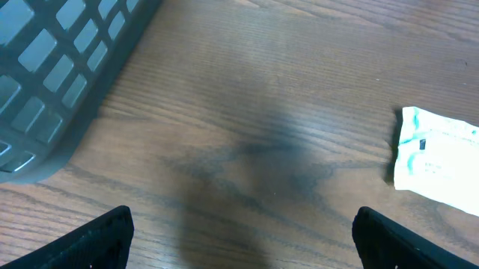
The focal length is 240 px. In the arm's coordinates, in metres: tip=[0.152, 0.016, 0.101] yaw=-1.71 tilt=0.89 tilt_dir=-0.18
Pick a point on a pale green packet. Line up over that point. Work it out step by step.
Pale green packet: at (438, 154)
Where the gripper would land: (232, 234)
Offset right in the image ≈ 0.180 m
Offset up in the image ≈ 0.067 m
Image right, in the arm's axes = (cos(yaw), sin(yaw)) = (cos(-1.71), sin(-1.71)) = (-0.139, -0.990)
Image up, in the arm's axes = (-sin(yaw), cos(yaw)) = (0.990, -0.139)
Move = offset right · image right + offset up · image up = 0.180 · (-0.139, -0.990) + 0.067 · (0.990, -0.139) = (0.041, -0.188) m
New position = tip + move = (0.152, 0.016) + (0.041, -0.188) = (0.193, -0.172) m
Length of the move = √(0.041² + (-0.188)²) = 0.192 m
Lined up before moving (within 0.02 m)? 0.192 ≥ 0.02, so no
